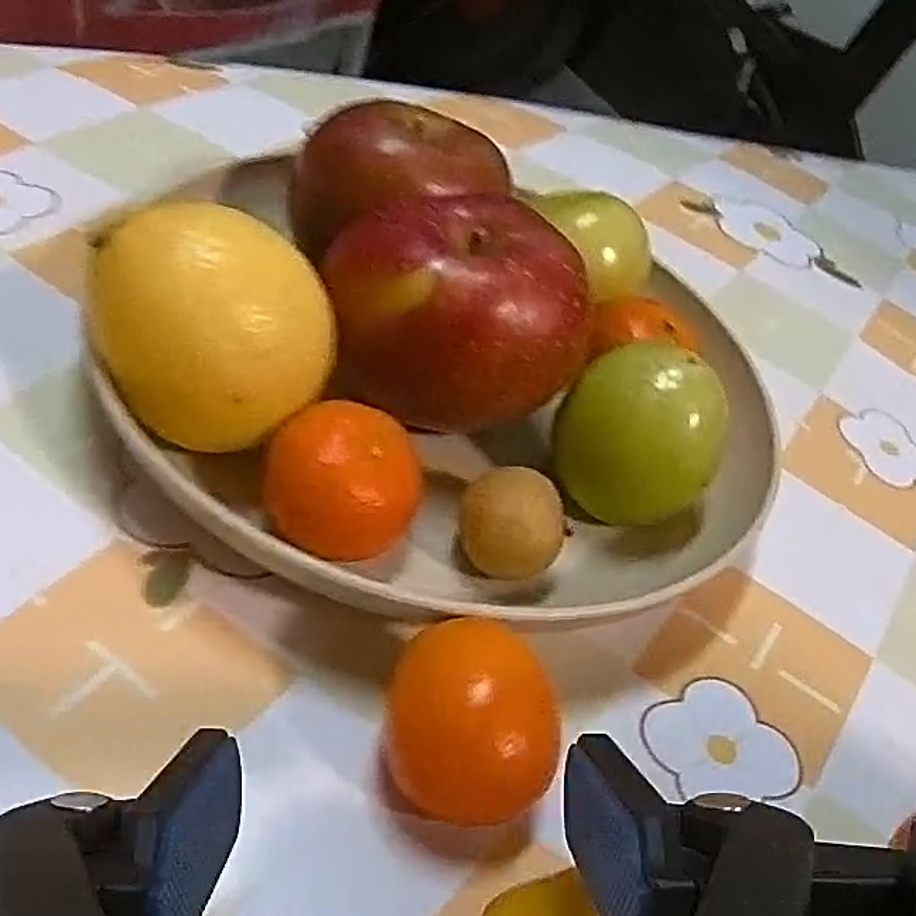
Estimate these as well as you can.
width of the lemon at pixel column 209, row 325 (inches): 2.1
which farther the beige plate vs the lemon at pixel column 209, row 325: beige plate
distance from camera to the small orange at pixel column 344, row 478 (inches): 9.2
